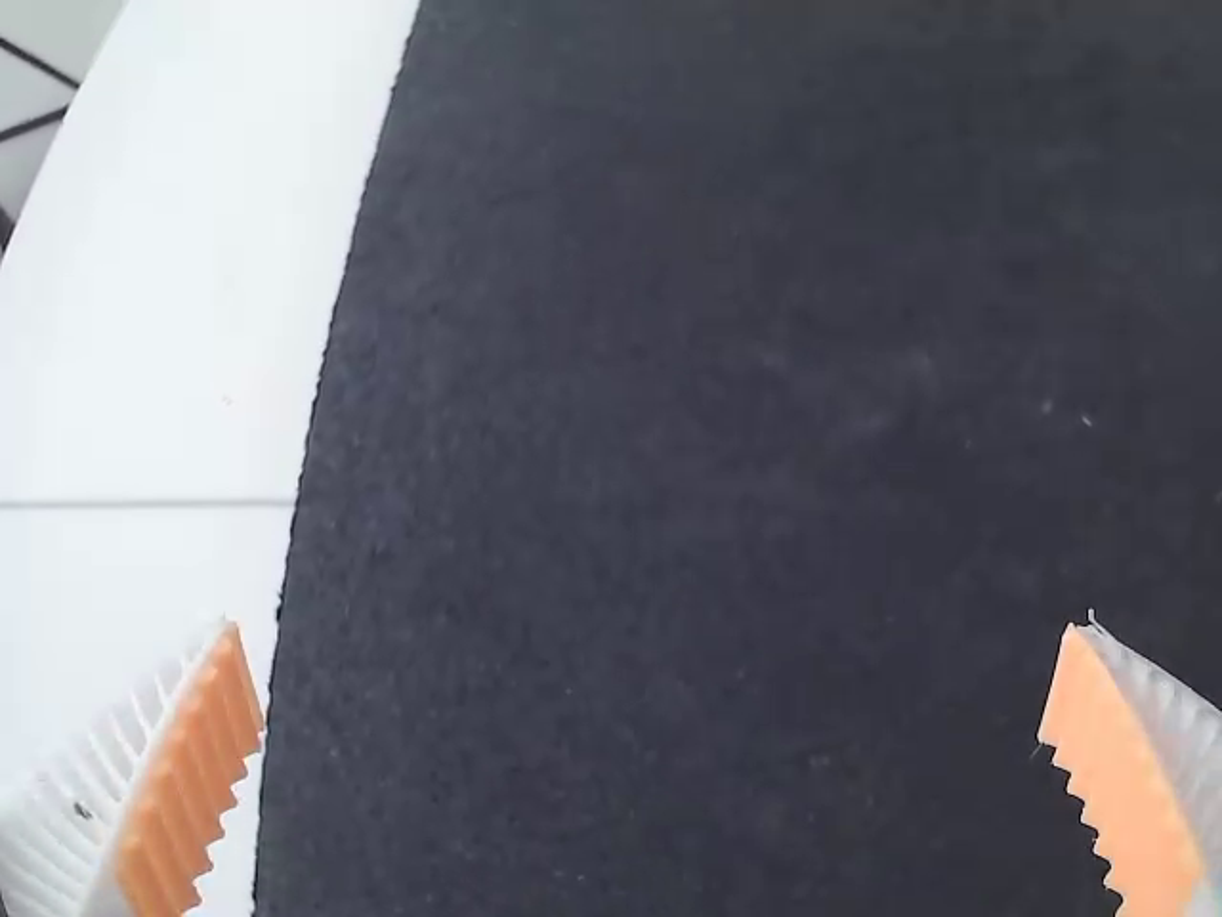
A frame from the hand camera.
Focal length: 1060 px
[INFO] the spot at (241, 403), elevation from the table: 0.0 in
